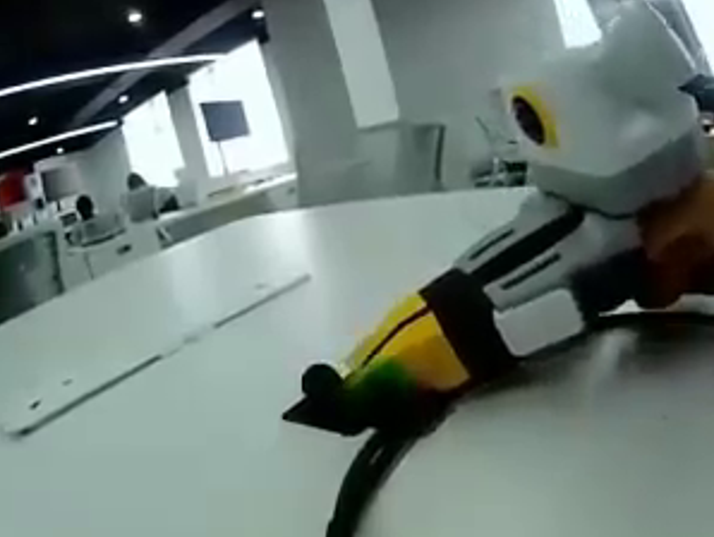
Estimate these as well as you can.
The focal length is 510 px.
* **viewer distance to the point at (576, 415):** 17.7 centimeters.
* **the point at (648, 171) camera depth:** 16.2 centimeters.
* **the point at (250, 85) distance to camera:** 563.8 centimeters.
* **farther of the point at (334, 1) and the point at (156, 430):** The point at (334, 1).
